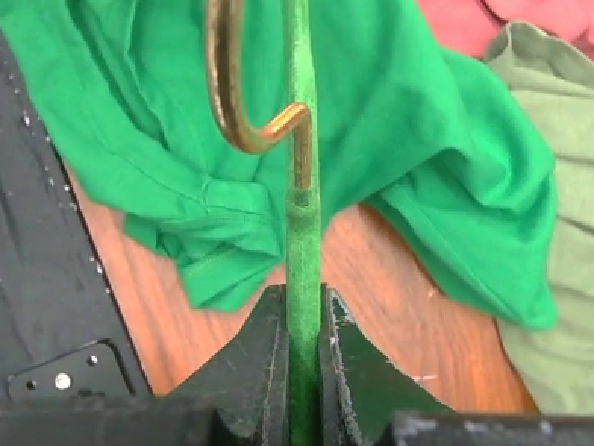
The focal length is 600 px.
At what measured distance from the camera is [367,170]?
37.6 cm

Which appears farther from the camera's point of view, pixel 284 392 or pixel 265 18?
pixel 265 18

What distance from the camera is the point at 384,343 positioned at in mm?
420

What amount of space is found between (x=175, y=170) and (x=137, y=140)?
0.032 metres

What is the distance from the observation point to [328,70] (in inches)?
15.22

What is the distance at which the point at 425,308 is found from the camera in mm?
423

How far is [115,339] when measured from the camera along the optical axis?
39.8cm

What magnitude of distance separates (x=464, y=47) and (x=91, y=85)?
9.63 inches

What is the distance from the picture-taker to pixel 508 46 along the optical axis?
0.358 metres

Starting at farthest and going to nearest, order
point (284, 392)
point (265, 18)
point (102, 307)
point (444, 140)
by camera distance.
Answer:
point (102, 307)
point (265, 18)
point (444, 140)
point (284, 392)

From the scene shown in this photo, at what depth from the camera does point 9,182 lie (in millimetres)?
390

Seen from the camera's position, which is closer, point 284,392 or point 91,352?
point 284,392

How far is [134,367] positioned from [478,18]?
32.8 centimetres

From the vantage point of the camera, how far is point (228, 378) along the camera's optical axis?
8.7 cm

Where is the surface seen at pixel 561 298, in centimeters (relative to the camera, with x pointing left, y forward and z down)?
(-17.3, 38.5, 4.9)

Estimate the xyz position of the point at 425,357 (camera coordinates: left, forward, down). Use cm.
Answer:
(-9.1, 42.3, 9.6)

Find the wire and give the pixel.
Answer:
[297,157]

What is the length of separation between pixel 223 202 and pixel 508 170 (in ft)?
0.579
